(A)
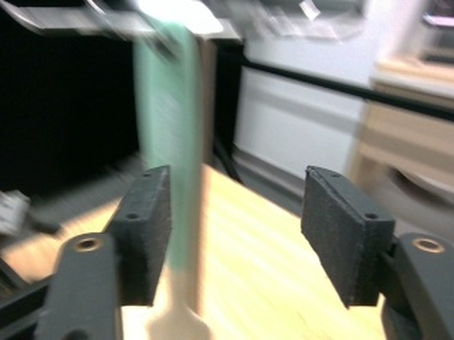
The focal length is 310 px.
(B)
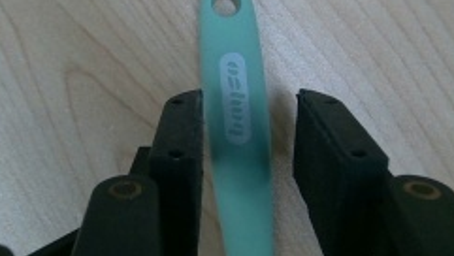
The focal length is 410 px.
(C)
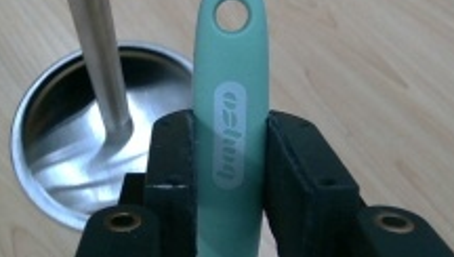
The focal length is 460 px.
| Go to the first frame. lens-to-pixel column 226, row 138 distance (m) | 1.73 |
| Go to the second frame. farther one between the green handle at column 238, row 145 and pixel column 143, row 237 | green handle at column 238, row 145 |
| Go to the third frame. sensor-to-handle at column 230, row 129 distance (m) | 0.10 |
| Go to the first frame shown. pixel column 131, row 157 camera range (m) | 1.82 |
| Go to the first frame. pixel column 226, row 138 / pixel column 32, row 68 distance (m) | 0.97 |
